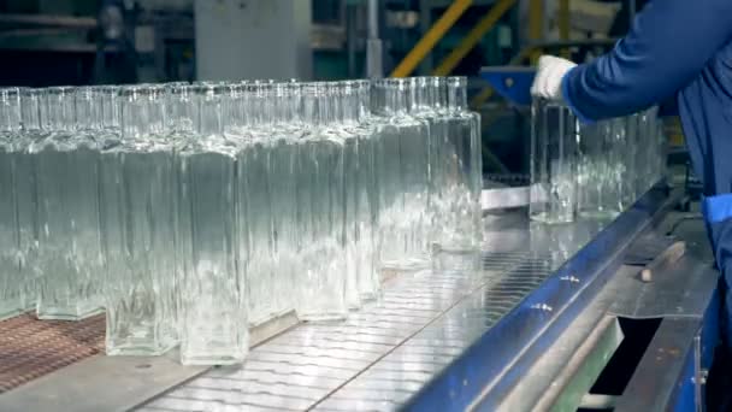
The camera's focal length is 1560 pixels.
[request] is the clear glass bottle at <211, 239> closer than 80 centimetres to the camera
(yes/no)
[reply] No
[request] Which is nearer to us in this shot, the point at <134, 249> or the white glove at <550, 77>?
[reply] The point at <134, 249>
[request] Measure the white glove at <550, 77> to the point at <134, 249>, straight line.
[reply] About 98.6 centimetres
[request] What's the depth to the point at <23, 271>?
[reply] About 201.8 centimetres
